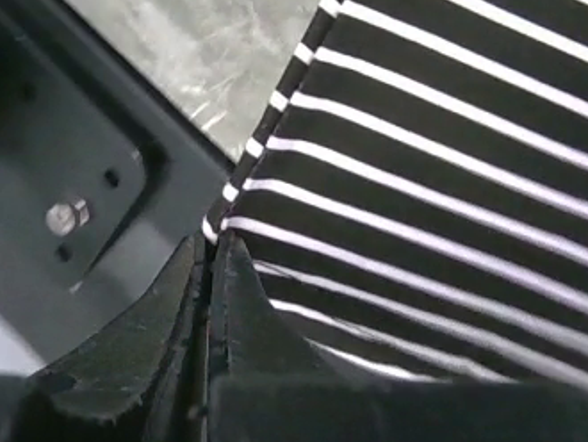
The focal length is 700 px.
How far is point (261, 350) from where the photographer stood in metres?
0.087

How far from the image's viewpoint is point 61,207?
8.99 inches

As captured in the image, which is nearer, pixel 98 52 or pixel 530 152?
pixel 530 152

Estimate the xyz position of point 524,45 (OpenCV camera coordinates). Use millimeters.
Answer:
(51, -39, 157)

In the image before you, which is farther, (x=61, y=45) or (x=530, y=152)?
(x=61, y=45)

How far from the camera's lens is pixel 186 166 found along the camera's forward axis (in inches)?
8.35

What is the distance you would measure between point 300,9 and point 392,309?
0.274ft

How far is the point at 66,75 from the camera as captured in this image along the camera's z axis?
209 mm

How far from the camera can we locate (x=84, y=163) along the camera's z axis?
0.716 feet

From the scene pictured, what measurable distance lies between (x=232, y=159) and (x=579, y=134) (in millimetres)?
95

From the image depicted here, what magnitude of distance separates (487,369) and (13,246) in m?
0.169

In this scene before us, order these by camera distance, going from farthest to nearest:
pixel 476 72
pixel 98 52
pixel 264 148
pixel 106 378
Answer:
pixel 98 52 → pixel 264 148 → pixel 476 72 → pixel 106 378

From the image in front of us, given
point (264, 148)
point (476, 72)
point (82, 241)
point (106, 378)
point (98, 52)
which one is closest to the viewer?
point (106, 378)

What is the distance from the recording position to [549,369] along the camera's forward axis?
0.187 meters

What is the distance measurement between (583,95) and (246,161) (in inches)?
3.25

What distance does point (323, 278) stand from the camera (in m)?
0.196

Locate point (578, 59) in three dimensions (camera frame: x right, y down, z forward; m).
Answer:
(0.062, -0.035, 0.155)

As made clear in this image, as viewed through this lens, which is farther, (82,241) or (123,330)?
(82,241)

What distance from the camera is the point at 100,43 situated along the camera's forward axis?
210 millimetres

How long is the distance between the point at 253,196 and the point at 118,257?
0.233ft

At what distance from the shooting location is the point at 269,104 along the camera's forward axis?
180mm

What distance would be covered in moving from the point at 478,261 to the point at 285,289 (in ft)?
0.173

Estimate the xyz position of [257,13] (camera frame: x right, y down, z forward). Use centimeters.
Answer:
(-1.0, -5.6, 18.4)
